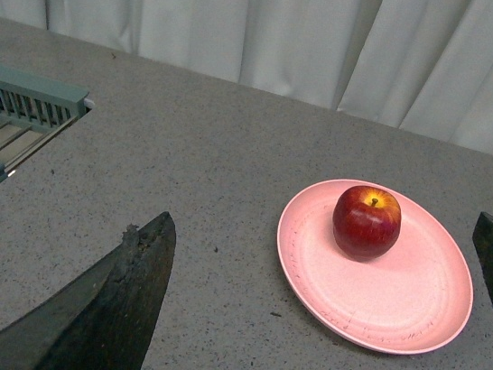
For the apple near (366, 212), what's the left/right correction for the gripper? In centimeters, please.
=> 7.2 centimeters to the right
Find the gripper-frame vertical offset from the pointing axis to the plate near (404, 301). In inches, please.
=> 10.3 inches down
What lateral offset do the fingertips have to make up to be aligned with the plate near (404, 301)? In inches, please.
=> 4.5 inches to the right
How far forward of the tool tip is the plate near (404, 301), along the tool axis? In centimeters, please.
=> 17.9 centimeters
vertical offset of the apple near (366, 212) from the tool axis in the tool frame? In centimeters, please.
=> 17.3 centimeters down
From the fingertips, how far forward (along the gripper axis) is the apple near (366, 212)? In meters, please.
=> 0.222 meters
